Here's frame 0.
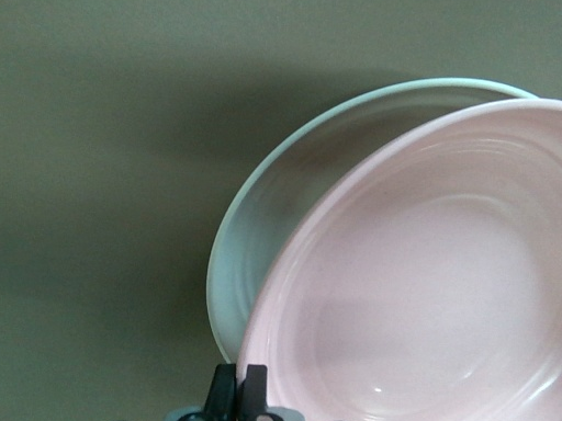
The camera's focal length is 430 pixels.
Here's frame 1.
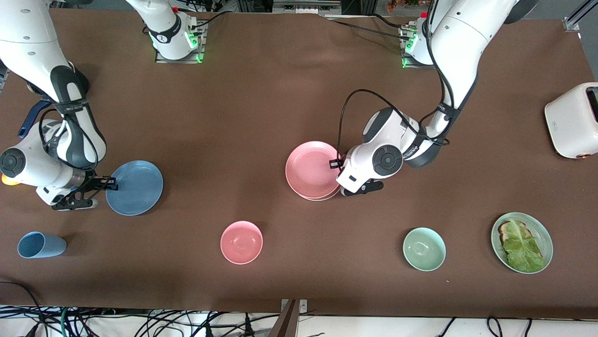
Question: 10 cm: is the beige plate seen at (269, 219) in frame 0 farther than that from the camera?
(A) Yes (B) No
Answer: A

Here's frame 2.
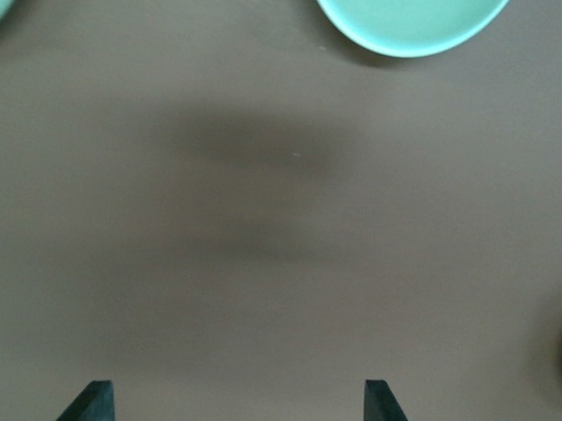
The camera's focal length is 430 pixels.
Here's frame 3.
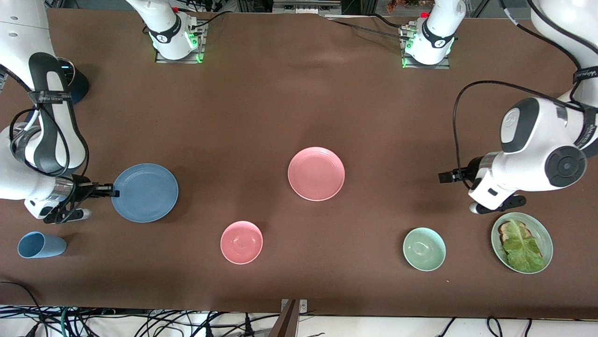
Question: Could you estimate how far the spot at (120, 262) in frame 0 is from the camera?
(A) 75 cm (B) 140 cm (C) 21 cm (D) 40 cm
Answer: C

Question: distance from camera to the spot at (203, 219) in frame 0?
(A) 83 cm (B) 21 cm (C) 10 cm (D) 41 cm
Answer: B

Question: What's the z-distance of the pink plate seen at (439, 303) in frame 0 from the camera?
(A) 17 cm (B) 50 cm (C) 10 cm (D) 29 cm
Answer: A

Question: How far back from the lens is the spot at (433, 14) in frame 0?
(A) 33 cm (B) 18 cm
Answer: B

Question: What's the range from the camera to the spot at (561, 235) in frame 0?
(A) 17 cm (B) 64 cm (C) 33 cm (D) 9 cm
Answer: A

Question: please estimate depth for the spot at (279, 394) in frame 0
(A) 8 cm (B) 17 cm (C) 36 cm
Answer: B

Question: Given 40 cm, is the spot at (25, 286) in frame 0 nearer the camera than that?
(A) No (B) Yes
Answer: B

